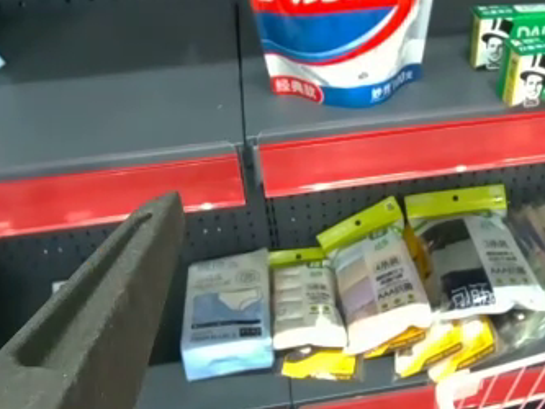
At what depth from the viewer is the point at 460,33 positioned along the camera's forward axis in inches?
20.80

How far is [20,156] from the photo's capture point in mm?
428

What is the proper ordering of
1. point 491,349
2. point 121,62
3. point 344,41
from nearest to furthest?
point 344,41 → point 121,62 → point 491,349

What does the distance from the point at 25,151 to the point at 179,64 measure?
0.164 meters

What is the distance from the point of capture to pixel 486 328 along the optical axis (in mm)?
681

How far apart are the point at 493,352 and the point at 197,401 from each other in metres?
0.393

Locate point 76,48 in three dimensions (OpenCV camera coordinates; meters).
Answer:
(-0.188, -0.152, 0.573)

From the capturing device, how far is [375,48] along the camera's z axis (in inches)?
15.98

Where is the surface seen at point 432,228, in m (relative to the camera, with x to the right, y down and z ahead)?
(0.237, 0.035, 0.779)

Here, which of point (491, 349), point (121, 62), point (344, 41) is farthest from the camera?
point (491, 349)

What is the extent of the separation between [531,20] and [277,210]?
1.567ft

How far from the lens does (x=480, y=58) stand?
0.455 meters

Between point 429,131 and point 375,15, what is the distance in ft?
0.306

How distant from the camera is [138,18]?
24.43 inches

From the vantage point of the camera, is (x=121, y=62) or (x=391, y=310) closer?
(x=121, y=62)

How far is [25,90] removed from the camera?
0.512 meters

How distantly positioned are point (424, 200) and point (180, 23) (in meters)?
0.432

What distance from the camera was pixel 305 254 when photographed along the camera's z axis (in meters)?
0.846

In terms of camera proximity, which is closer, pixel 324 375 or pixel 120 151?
pixel 120 151

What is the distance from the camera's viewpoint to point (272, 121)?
1.401 feet

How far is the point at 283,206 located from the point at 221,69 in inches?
13.67

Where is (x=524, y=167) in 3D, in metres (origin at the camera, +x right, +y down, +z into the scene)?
(0.398, -0.059, 0.817)

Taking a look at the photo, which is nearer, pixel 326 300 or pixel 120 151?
pixel 120 151
